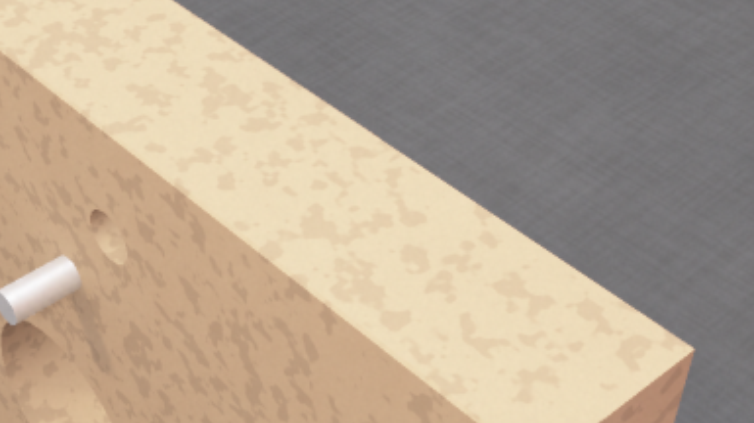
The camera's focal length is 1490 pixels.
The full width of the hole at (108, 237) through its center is 1.0 cm.
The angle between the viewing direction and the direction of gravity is 49°.
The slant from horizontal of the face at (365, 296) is 0°.
